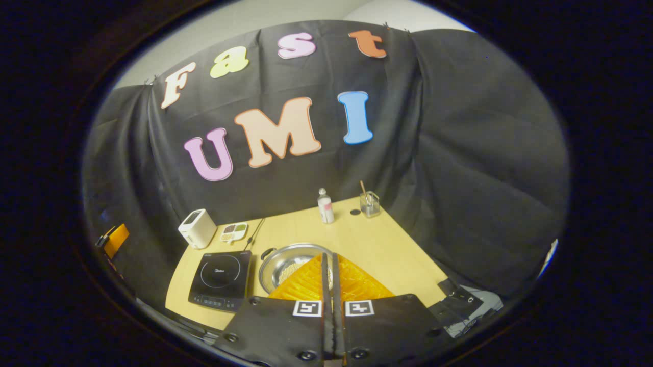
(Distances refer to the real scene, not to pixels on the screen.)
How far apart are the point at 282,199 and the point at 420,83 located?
109.0 cm

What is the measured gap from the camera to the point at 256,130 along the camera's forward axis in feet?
2.17

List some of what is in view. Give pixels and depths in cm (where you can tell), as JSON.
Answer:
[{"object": "induction cooktop", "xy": [221, 280], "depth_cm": 40.4}, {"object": "pot", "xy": [285, 262], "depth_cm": 52.8}, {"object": "small dark handle", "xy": [267, 252]}, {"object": "bottle", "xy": [325, 206], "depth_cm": 72.4}, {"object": "wooden table", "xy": [387, 250], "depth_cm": 54.4}]

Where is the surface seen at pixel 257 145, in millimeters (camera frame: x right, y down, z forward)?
(-324, -226, 696)

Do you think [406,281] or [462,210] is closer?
[406,281]

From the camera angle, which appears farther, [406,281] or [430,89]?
[430,89]

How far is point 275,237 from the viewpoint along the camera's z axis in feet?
2.35

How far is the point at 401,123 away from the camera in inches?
30.80

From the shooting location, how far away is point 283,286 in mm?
84

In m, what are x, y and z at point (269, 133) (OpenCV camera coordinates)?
(-0.268, -0.285, 0.686)

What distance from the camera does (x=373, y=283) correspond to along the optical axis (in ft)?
0.28

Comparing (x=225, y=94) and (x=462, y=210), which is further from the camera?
(x=462, y=210)

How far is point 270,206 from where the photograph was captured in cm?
86.3

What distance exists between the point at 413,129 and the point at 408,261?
2.524ft

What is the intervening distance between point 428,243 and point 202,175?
1483 mm

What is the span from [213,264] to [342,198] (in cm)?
78.9

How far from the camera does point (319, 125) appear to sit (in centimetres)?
73.1

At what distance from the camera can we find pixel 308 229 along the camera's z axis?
75.3cm
